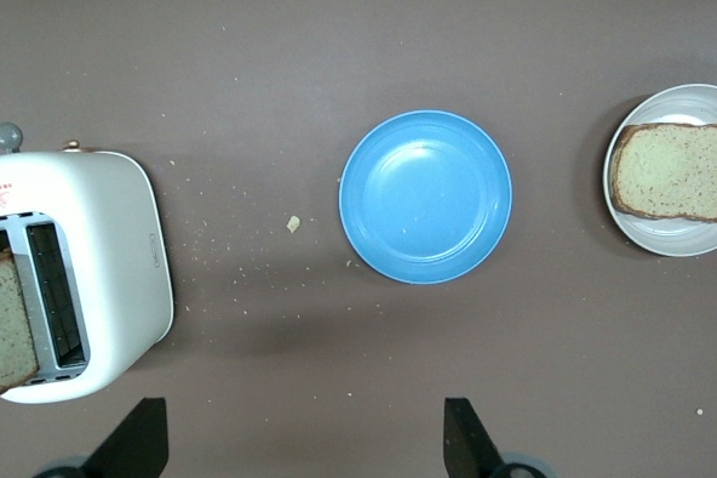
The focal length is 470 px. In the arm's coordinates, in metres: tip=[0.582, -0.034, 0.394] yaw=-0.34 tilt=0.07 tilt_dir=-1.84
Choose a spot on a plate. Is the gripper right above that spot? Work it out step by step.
Plate: pixel (425, 193)
Where the gripper would land: (327, 229)
Offset right in the picture ≈ 0.116 m
Offset up in the picture ≈ 0.041 m
Picture right, in the arm's axes = (cos(yaw), sin(yaw)) = (cos(-0.34), sin(-0.34)) = (0.943, -0.333)
Picture up, in the arm's axes = (-sin(yaw), cos(yaw)) = (0.333, 0.943)
Move = offset right × picture right + offset up × picture up = 0.116 × (0.943, -0.333) + 0.041 × (0.333, 0.943) = (0.123, 0.000) m
Goal = tip + move = (0.582, -0.034) + (0.123, 0.000) = (0.705, -0.034) m
Distance to move = √(0.123² + 0.000²) = 0.123 m
Lined up (within 0.02 m)? 0.123 ≥ 0.02, so no
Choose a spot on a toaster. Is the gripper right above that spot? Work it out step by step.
Toaster: pixel (73, 211)
Where the gripper would land: (327, 229)
Offset right in the picture ≈ -0.211 m
Offset up in the picture ≈ 0.045 m
Picture right, in the arm's axes = (cos(yaw), sin(yaw)) = (cos(-0.34), sin(-0.34)) = (0.943, -0.333)
Picture up, in the arm's axes = (-sin(yaw), cos(yaw)) = (0.333, 0.943)
Move = offset right × picture right + offset up × picture up = -0.211 × (0.943, -0.333) + 0.045 × (0.333, 0.943) = (-0.184, 0.113) m
Goal = tip + move = (0.582, -0.034) + (-0.184, 0.113) = (0.398, 0.079) m
Distance to move = √((-0.184)² + 0.113²) = 0.216 m
Lined up (within 0.02 m)? 0.216 ≥ 0.02, so no
